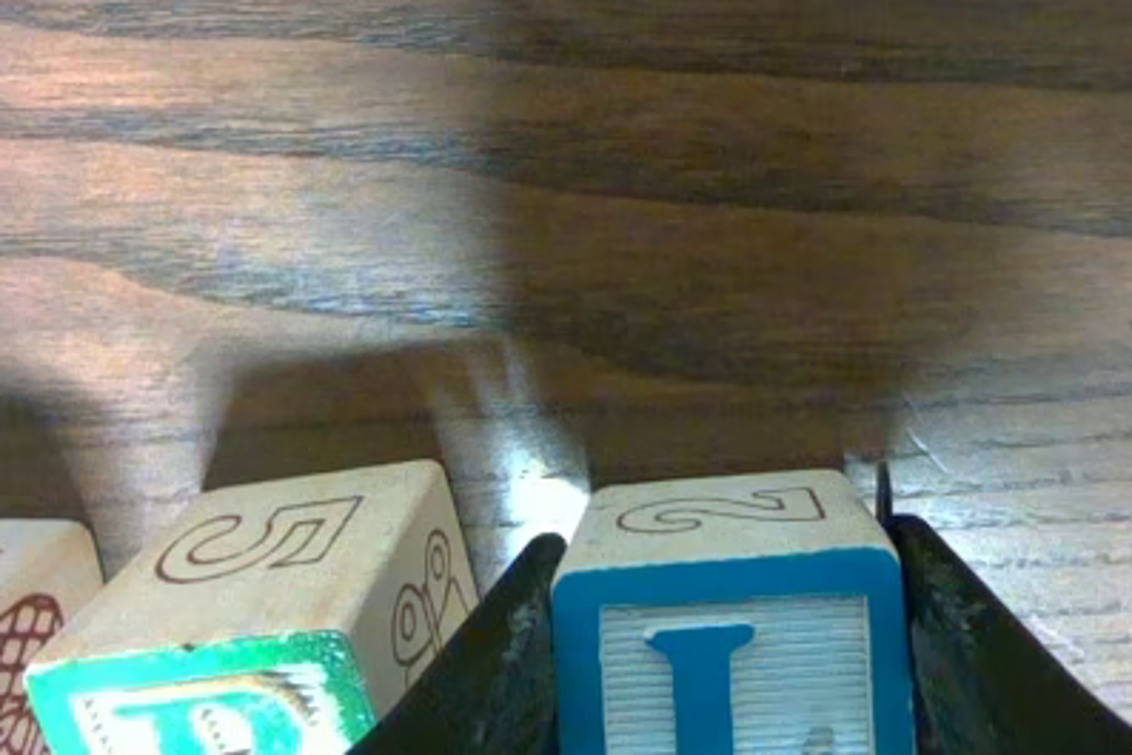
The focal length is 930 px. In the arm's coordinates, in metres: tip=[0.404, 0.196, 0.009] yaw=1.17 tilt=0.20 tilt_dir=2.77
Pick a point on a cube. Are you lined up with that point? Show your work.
Cube: at (728, 579)
Where the gripper would land: (706, 610)
Gap right in the picture ≈ 0.002 m
Gap up in the picture ≈ 0.011 m
Picture right, in the arm's axes = (cos(yaw), sin(yaw)) = (cos(1.17), sin(1.17)) = (0.390, 0.921)
Picture up, in the arm's axes = (-sin(yaw), cos(yaw)) = (-0.921, 0.390)
Move = gap right · picture right + gap up · picture up = 0.002 · (0.390, 0.921) + 0.011 · (-0.921, 0.390) = (-0.009, 0.006) m
Target = tip + move = (0.404, 0.196) + (-0.009, 0.006) = (0.395, 0.202) m
Distance to move = √((-0.009)² + 0.006²) = 0.011 m
Lined up (within 0.02 m)? 0.011 < 0.02, so yes
